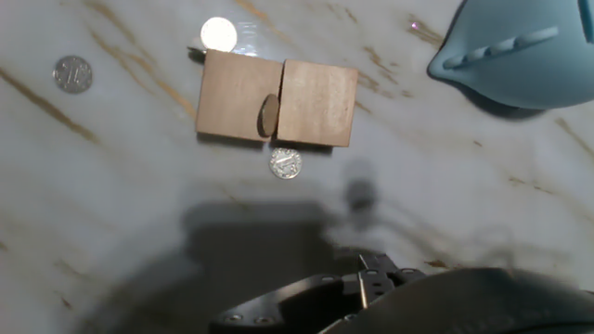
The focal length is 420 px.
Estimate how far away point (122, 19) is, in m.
0.287
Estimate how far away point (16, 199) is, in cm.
28.2
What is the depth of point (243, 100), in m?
0.255
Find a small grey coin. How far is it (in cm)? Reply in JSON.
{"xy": [72, 72], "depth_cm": 28.3}
